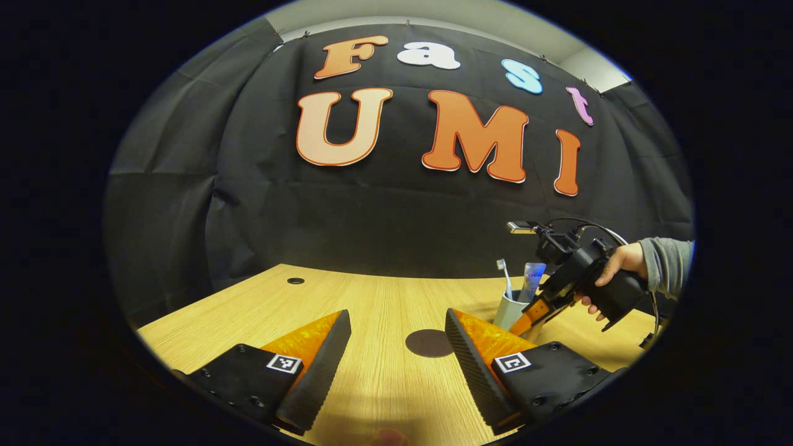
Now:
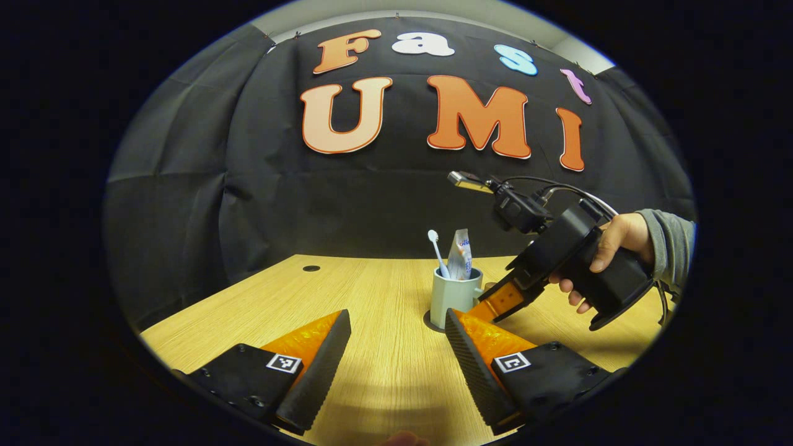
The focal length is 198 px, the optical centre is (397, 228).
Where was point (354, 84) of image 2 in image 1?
[354, 93]
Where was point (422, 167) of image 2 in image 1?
[413, 186]
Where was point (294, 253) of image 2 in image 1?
[279, 263]
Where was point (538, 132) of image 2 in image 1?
[535, 155]
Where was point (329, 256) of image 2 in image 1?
[314, 269]
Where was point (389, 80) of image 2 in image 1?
[389, 92]
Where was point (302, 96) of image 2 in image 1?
[300, 102]
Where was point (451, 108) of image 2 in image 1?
[449, 126]
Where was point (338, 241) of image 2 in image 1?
[324, 254]
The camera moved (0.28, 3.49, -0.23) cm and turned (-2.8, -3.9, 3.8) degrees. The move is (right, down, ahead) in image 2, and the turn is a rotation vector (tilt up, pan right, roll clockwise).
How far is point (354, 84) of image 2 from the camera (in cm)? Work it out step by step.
Same point in image 1: (354, 93)
Lens distortion: too large to triangulate
Estimated depth ≈ 48.5 cm
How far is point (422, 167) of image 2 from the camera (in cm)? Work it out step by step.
Same point in image 1: (413, 186)
Lens distortion: too large to triangulate
Estimated depth ≈ 59.0 cm
